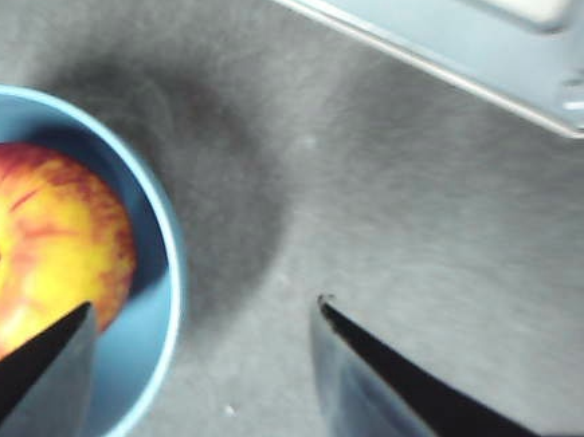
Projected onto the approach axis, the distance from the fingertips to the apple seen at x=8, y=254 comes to 4.3 centimetres.
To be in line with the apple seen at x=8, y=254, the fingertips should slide 5.8 centimetres to the left.
